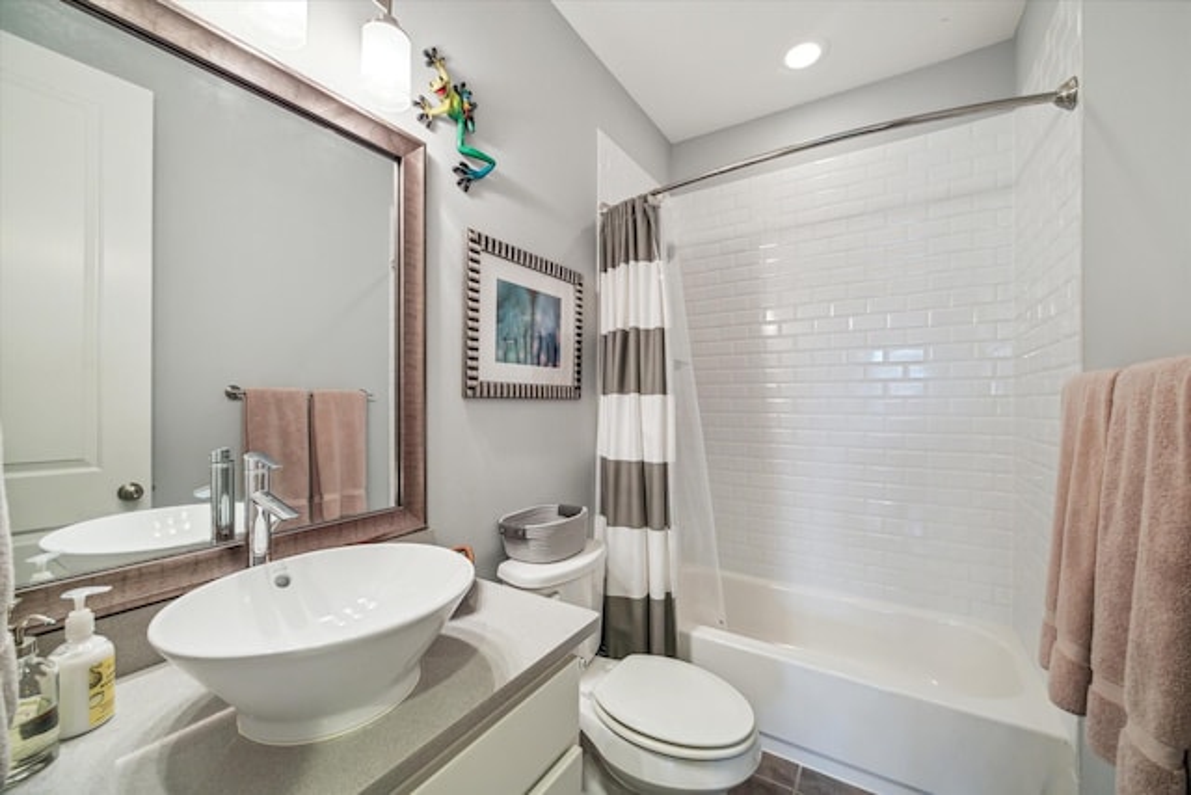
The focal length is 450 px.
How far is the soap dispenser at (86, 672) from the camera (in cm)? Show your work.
Edge pixels: (79, 587), (88, 733)
Actual size ≈ 18.9 cm
Apparent size = √((88 - 79)² + (733 - 587)²) = 146 px
Distance = focal length · actual size / apparent size = 450 · 18.9 / 146 = 58.3 cm
